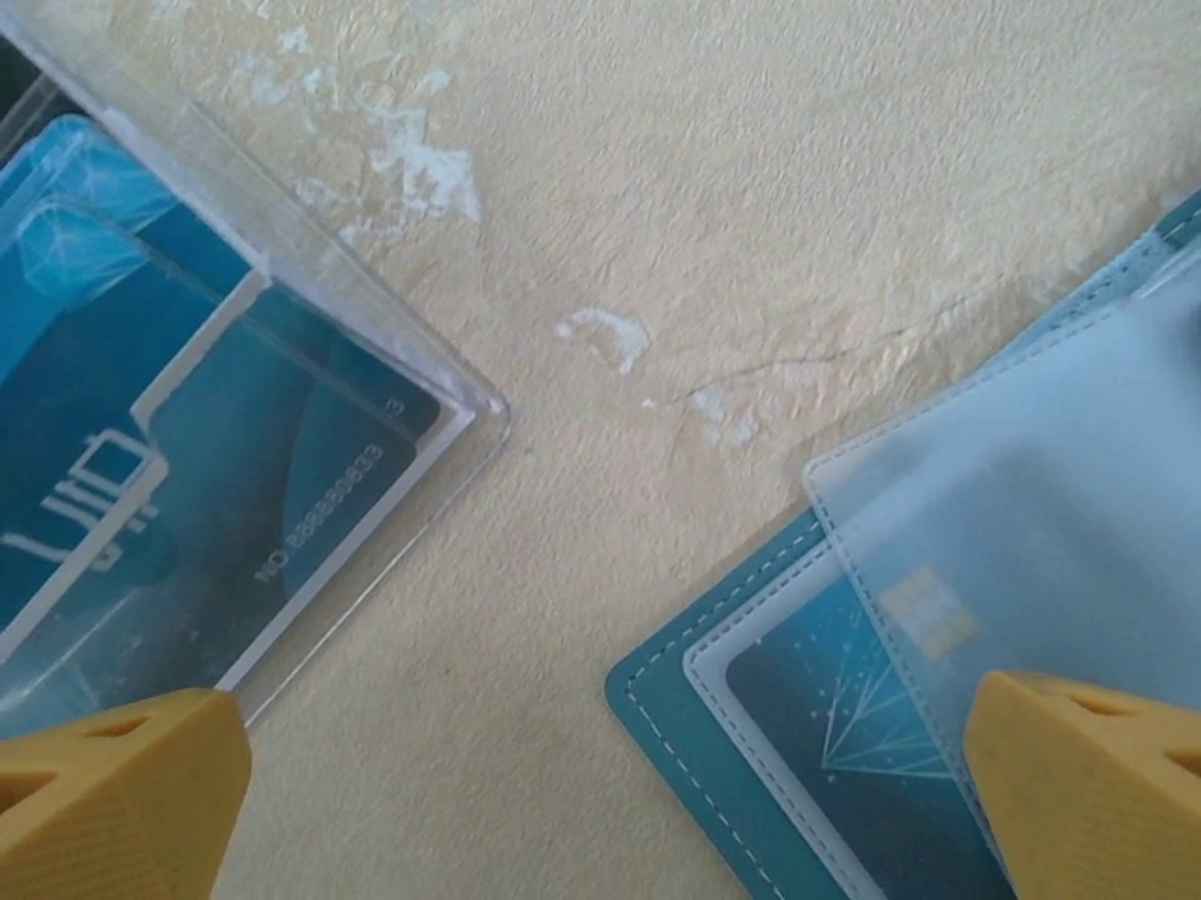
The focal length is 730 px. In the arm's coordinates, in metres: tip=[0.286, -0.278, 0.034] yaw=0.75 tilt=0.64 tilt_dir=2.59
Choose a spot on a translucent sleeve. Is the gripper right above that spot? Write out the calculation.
Translucent sleeve: at (1051, 469)
Going straight down, the gripper lands at: (619, 690)
Gap right in the picture ≈ 0.059 m
Gap up in the picture ≈ 0.031 m
Picture right, in the arm's axes = (cos(yaw), sin(yaw)) = (cos(0.75), sin(0.75)) = (0.732, 0.682)
Picture up, in the arm's axes = (-sin(yaw), cos(yaw)) = (-0.682, 0.732)
Move = gap right · picture right + gap up · picture up = 0.059 · (0.732, 0.682) + 0.031 · (-0.682, 0.732) = (0.022, 0.063) m
Target = tip + move = (0.286, -0.278) + (0.022, 0.063) = (0.308, -0.215) m
Distance to move = √(0.022² + 0.063²) = 0.067 m
Lined up (within 0.02 m)? 0.067 ≥ 0.02, so no
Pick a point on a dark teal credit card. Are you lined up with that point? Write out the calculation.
Dark teal credit card: at (845, 704)
Going straight down, the gripper lands at: (619, 690)
Gap right in the picture ≈ 0.033 m
Gap up in the picture ≈ 0.000 m
Picture right, in the arm's axes = (cos(yaw), sin(yaw)) = (cos(0.75), sin(0.75)) = (0.732, 0.682)
Picture up, in the arm's axes = (-sin(yaw), cos(yaw)) = (-0.682, 0.732)
Move = gap right · picture right + gap up · picture up = 0.033 · (0.732, 0.682) + 0.000 · (-0.682, 0.732) = (0.024, 0.023) m
Target = tip + move = (0.286, -0.278) + (0.024, 0.023) = (0.310, -0.255) m
Distance to move = √(0.024² + 0.023²) = 0.033 m
Lined up (within 0.02 m)? 0.033 ≥ 0.02, so no
